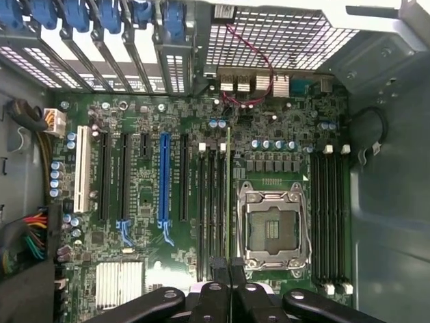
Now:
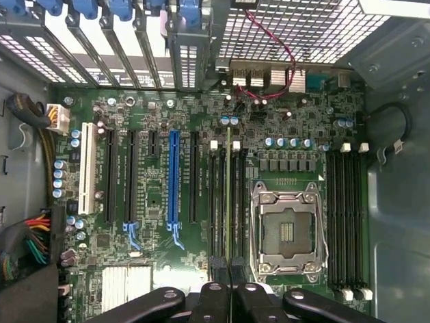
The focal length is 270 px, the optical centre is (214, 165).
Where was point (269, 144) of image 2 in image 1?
[255, 145]
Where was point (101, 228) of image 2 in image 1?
[95, 226]
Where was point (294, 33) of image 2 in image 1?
[275, 42]
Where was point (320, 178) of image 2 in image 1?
[304, 179]
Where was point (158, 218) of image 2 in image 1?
[150, 216]
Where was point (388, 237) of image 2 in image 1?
[368, 234]
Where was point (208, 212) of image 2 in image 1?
[197, 211]
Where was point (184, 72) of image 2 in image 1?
[173, 79]
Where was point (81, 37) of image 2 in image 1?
[74, 48]
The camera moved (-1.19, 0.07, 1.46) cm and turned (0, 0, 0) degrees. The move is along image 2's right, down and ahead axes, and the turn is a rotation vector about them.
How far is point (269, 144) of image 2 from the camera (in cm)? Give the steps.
Same point in image 1: (255, 145)
Lens distortion: small
Without the rotation = (255, 145) rotated by (0, 0, 0) degrees = (255, 145)
Disparity in x = 255 - 269 = -14 px
Pixels from centre = 255 - 214 = 41 px
Depth = (focal length · move right - pixels from centre · move ahead) / disparity = (270 · (-1.19) - 41 · 1.46) / (-14) = (-321.3 - 59.86) / (-14) = -381.16 / (-14) = 27.2 cm
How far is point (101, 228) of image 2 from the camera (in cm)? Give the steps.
Same point in image 1: (95, 226)
Lens distortion: small
Without the rotation = (95, 226) rotated by (0, 0, 0) degrees = (95, 226)
Disparity in x = 95 - 101 = -6 px, too small to triangulate
Depth by eye ≈ 26.1 cm
